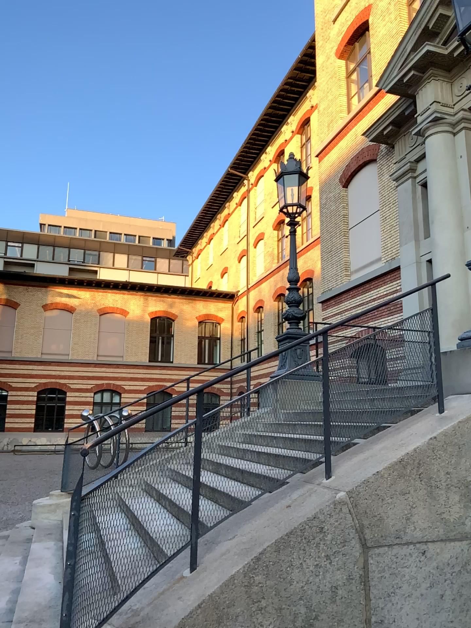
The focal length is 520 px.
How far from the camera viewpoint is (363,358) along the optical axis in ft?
12.3

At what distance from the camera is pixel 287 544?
9.53 ft

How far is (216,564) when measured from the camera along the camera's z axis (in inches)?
111

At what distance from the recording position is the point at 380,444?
358 cm

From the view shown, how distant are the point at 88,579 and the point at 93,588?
6cm

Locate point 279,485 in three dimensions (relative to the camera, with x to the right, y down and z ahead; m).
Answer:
(0.29, 1.17, 3.40)

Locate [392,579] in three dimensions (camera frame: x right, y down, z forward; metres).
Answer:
(0.95, 1.64, 3.14)

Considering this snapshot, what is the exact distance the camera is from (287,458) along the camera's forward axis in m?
3.31

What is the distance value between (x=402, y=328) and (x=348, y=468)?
1.17 metres

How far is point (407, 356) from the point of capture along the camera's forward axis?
3932 millimetres

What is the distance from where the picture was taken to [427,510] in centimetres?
332

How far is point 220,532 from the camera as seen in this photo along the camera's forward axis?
3.14 meters

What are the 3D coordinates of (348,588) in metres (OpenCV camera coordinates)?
(0.66, 1.63, 3.02)

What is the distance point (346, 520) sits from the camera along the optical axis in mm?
3105
